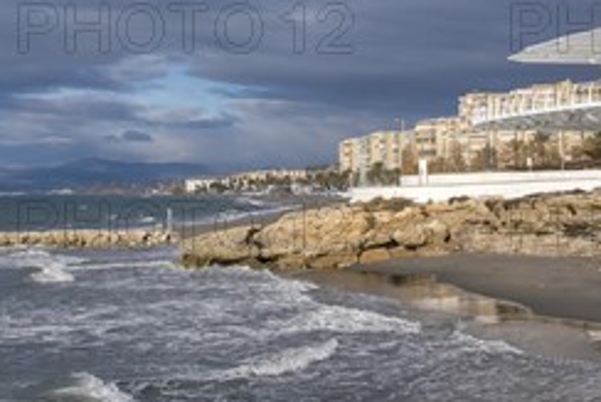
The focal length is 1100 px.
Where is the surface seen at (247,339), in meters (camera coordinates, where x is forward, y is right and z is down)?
(23.05, -1.10, 2.82)

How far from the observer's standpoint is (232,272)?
4115cm

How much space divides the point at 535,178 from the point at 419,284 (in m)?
14.5

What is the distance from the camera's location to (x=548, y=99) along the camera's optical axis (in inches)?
2064

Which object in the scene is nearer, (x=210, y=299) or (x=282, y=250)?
(x=210, y=299)

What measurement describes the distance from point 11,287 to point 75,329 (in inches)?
518

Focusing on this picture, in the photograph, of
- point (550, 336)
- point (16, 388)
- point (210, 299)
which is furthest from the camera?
point (210, 299)

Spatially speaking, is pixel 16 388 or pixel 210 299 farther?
pixel 210 299

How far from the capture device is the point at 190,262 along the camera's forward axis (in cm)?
4540

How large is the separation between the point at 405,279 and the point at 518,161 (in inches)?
1385

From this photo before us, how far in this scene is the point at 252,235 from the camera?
45.5m

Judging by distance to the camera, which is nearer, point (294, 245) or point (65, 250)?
point (294, 245)

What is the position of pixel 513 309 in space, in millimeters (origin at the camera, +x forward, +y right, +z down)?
(26665, 5022, 2529)

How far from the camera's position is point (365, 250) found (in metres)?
42.3

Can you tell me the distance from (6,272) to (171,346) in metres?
24.5

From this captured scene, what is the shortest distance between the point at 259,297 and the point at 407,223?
12204 mm

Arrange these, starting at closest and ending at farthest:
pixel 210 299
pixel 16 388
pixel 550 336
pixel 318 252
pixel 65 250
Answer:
pixel 16 388 < pixel 550 336 < pixel 210 299 < pixel 318 252 < pixel 65 250

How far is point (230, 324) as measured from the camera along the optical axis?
1014 inches

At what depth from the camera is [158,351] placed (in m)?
22.0

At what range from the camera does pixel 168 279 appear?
38944mm

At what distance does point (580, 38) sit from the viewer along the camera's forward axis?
5067 centimetres

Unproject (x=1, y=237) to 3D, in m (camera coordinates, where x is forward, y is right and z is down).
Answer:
(70.92, -19.29, 2.37)

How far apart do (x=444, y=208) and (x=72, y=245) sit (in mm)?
29198
